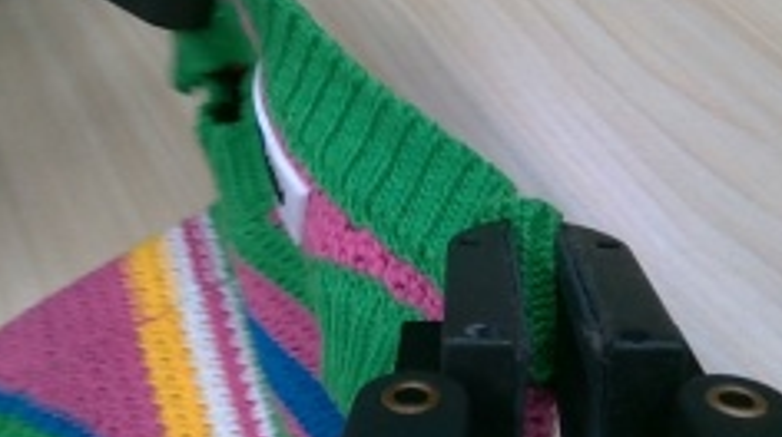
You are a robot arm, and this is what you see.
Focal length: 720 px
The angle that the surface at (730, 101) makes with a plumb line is 90 deg.
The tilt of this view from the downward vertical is 31 deg.
